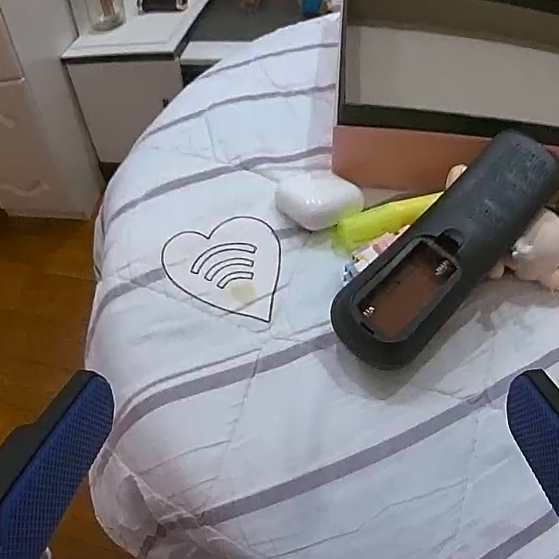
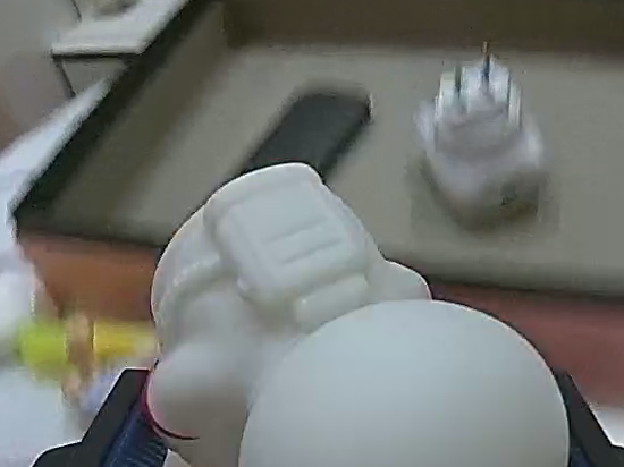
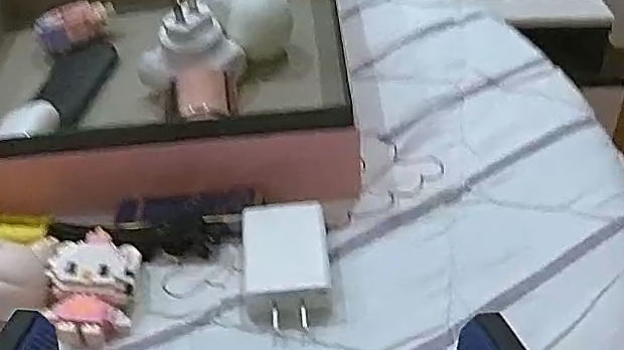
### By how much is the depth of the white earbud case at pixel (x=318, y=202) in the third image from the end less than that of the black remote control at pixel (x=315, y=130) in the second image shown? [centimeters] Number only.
9.9

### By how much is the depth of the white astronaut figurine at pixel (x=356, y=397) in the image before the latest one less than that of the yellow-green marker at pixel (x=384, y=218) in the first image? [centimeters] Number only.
17.3

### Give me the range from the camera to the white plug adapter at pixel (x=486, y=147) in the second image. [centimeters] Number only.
29.1

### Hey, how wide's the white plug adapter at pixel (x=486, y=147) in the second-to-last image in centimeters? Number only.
5.3

